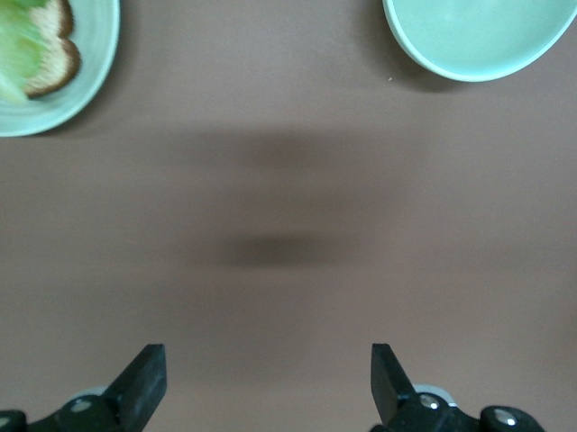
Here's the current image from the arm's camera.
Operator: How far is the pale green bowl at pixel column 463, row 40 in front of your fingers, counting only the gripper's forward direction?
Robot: Roughly 119 mm
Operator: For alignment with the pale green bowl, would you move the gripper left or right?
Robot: Right
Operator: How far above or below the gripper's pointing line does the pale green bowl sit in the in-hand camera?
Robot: Up by 191 mm
